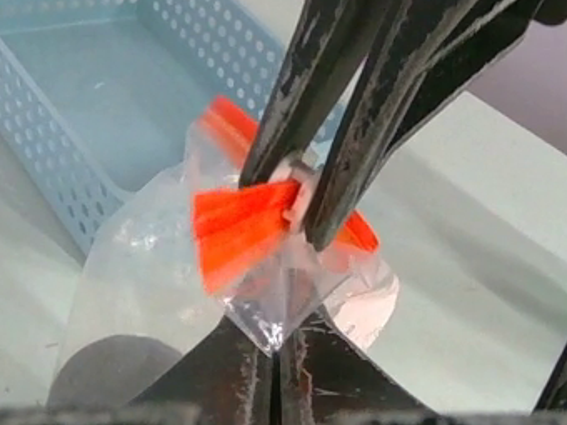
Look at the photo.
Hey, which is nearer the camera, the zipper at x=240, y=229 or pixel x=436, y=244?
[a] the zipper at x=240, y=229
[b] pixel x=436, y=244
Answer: [a]
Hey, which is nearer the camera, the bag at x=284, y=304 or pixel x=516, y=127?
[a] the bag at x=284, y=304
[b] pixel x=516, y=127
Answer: [a]
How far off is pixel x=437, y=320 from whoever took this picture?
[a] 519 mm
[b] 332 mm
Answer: [a]
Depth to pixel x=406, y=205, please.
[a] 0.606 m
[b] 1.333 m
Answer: [a]
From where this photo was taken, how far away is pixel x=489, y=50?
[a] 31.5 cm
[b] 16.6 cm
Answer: [b]
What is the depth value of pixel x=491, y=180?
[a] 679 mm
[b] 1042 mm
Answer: [a]
